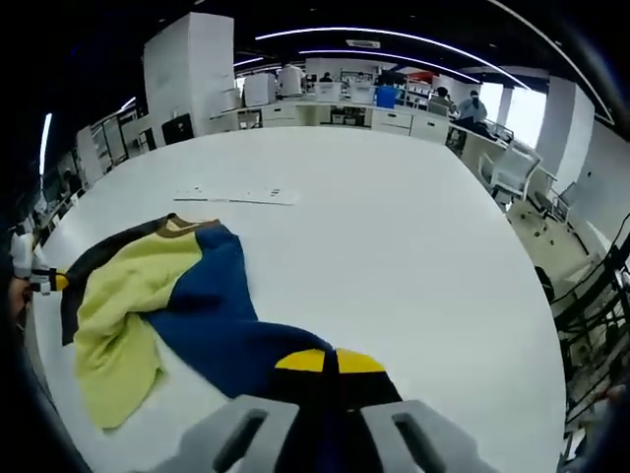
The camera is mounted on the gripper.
Between the white strip at pixel [236, 196] and the spot at pixel [183, 146], the one that lies farther from the camera is the spot at pixel [183, 146].
From the viewpoint of this photo, the blue sleeve at pixel [221, 315] is 7 inches away.
Relative to the camera, the spot at pixel [287, 142] is deeper than the spot at pixel [223, 371] by 18 inches.
Looking through the camera, the spot at pixel [231, 283] is about 8 inches away.
The estimated depth of the spot at pixel [384, 103] from the camera is 66 inches.
The distance from the camera to the spot at pixel [288, 90] is 111 inches.
Measured in 3D, the distance from the white strip at pixel [236, 196] to the spot at pixel [223, 371] is 12 inches.
